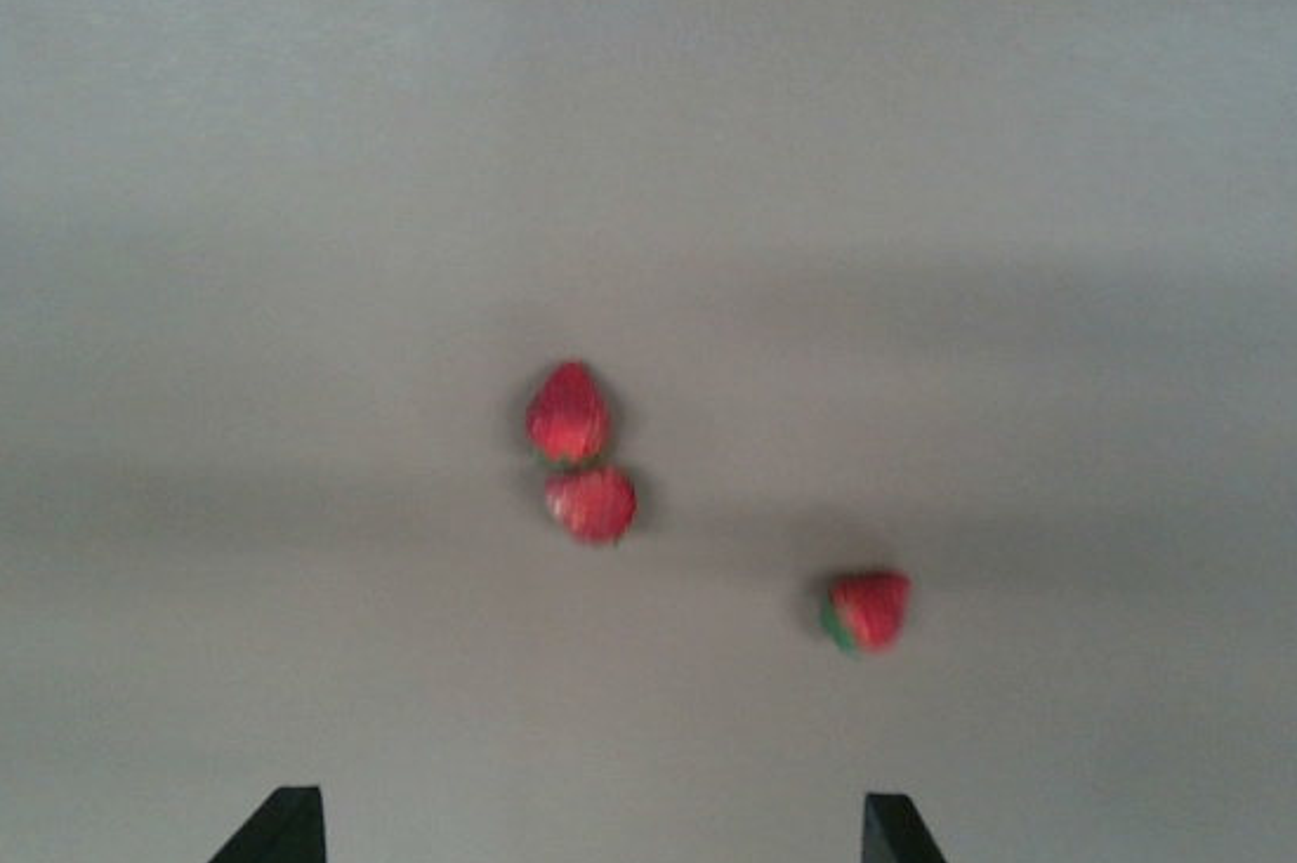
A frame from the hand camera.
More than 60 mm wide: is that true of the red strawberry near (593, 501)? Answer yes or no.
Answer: No
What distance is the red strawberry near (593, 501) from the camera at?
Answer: 345 mm
